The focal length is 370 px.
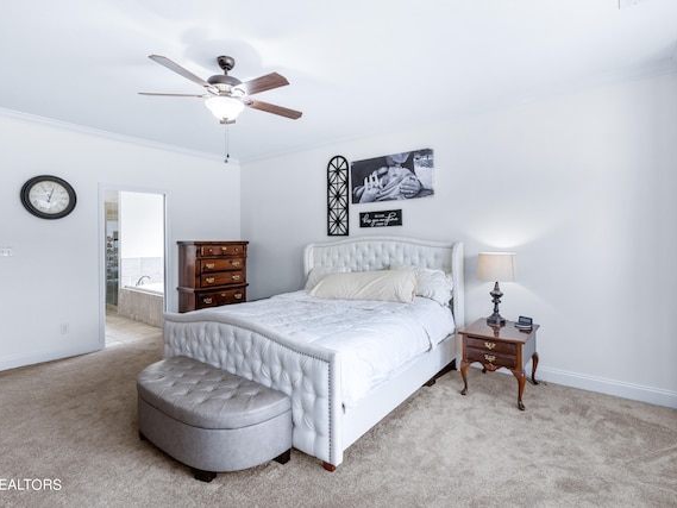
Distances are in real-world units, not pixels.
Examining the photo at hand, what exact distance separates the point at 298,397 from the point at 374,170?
9.88ft

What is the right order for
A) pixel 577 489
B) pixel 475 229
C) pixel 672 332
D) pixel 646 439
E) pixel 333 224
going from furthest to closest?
1. pixel 333 224
2. pixel 475 229
3. pixel 672 332
4. pixel 646 439
5. pixel 577 489

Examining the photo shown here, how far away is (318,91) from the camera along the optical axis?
3205mm

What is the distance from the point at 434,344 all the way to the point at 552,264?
4.30ft

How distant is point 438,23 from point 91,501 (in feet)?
10.7

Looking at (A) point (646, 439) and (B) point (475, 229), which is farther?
(B) point (475, 229)

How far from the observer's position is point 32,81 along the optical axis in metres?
2.98

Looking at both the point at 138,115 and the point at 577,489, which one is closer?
the point at 577,489

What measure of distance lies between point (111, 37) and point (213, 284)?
3.14 meters

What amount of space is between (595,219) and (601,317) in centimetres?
83

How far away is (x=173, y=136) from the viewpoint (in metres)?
4.56

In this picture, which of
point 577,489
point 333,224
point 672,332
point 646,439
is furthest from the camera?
point 333,224

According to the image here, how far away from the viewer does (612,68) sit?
2.88 m

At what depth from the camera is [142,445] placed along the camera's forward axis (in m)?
2.31

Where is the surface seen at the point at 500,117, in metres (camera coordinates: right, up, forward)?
(1.57, 1.33, 3.57)

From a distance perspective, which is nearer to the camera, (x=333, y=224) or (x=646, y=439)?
(x=646, y=439)

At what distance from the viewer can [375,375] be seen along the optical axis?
230 centimetres

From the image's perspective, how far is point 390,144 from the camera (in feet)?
14.1

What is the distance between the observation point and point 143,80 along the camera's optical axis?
295cm

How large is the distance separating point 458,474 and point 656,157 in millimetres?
2777

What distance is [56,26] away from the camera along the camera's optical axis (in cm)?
223

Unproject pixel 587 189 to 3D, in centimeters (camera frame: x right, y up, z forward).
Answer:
(212, 55, 313)

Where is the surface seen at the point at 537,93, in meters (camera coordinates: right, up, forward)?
(1.78, 1.44, 3.30)
